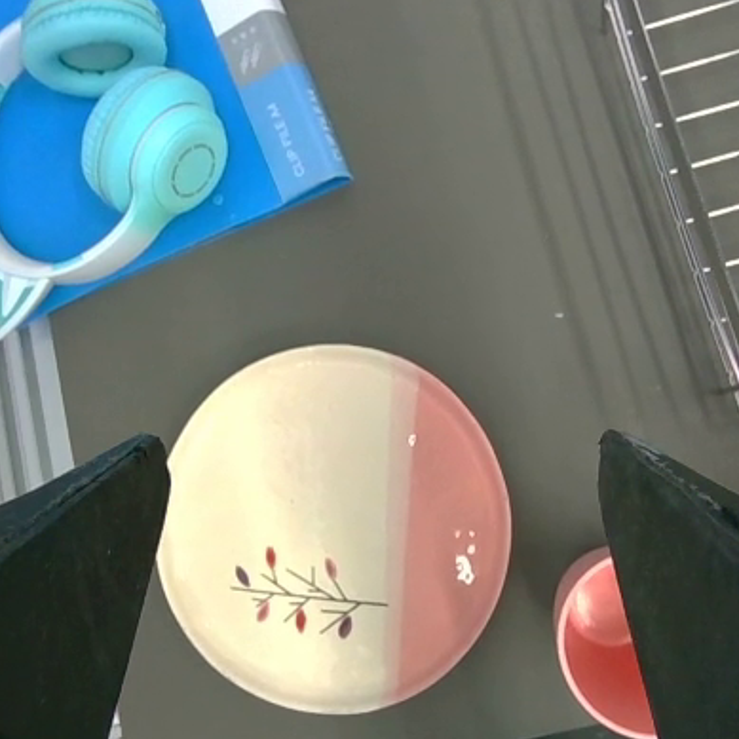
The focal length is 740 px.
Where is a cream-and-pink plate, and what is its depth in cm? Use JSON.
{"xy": [337, 527], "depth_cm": 43.3}
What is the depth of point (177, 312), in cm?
47.3
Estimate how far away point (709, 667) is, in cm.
9.8
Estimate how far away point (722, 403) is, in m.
0.419
